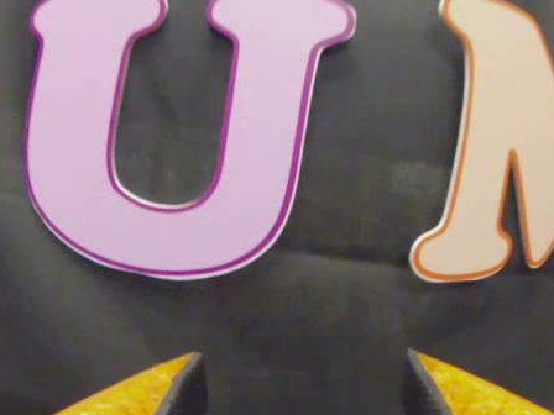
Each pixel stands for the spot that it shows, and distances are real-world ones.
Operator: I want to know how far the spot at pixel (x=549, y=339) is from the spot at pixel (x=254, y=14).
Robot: Approx. 0.509 meters
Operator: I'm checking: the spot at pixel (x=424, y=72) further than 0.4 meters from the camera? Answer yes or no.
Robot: No
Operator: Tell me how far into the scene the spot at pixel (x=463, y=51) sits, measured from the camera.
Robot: Approx. 0.334 meters
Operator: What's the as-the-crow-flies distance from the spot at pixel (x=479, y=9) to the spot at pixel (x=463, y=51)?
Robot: Approx. 0.055 meters
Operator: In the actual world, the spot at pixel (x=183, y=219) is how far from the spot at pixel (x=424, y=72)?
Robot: Approx. 0.265 meters
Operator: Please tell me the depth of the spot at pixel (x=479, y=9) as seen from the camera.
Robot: Approx. 0.313 meters
